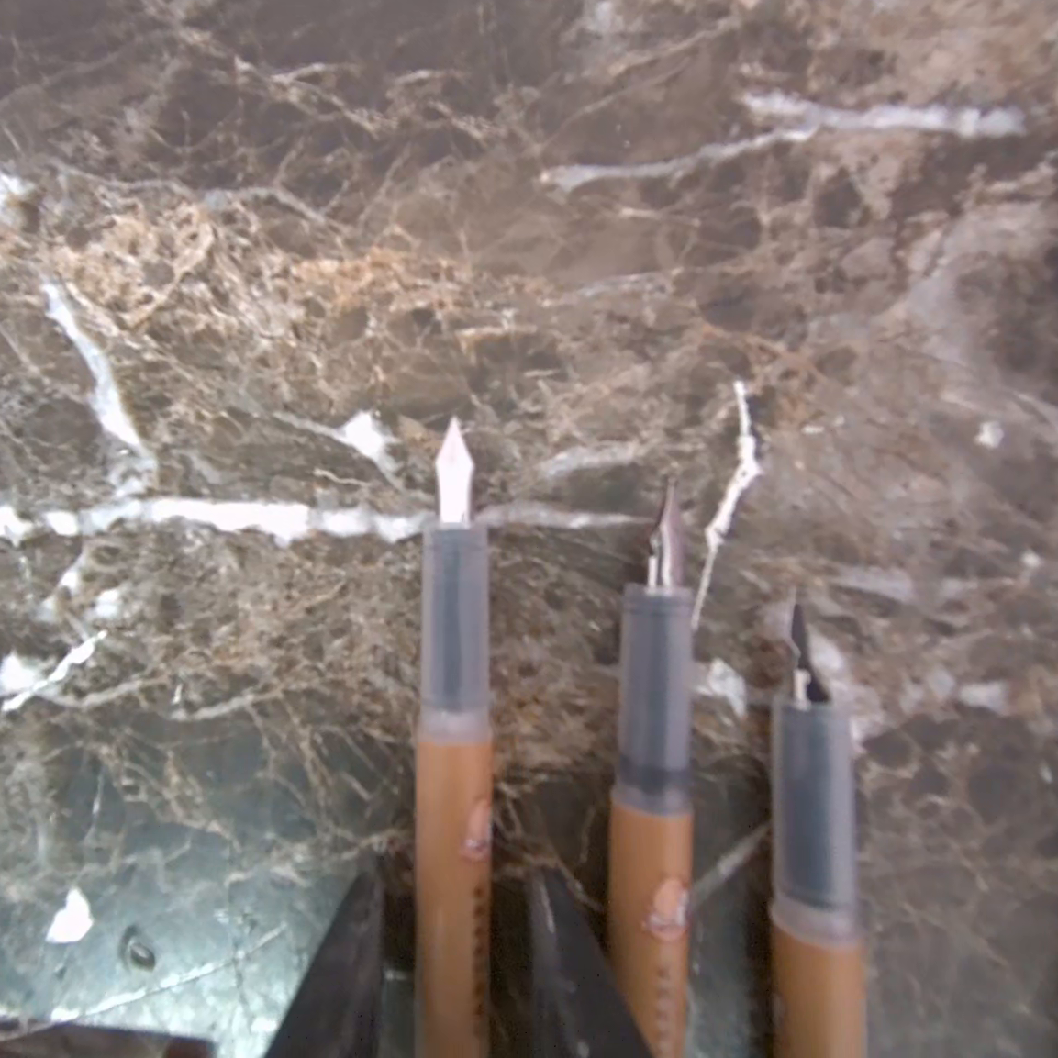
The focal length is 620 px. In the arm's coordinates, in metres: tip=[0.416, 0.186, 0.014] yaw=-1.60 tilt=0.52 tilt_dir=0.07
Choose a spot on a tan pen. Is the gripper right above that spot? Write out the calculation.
Tan pen: pixel (453, 797)
Spot straight below the gripper: (482, 866)
Offset right in the picture ≈ -0.004 m
Offset up in the picture ≈ 0.011 m
Picture right, in the arm's axes = (cos(yaw), sin(yaw)) = (cos(-1.60), sin(-1.60)) = (-0.029, -1.000)
Picture up, in the arm's axes = (-sin(yaw), cos(yaw)) = (1.000, -0.029)
Move = offset right * picture right + offset up * picture up = -0.004 * (-0.029, -1.000) + 0.011 * (1.000, -0.029) = (0.011, 0.004) m
New position = tip + move = (0.416, 0.186) + (0.011, 0.004) = (0.427, 0.190) m
Distance to move = sqrt(0.011^2 + 0.004^2) = 0.012 m
Lined up (within 0.02 m)? 0.012 < 0.02, so yes
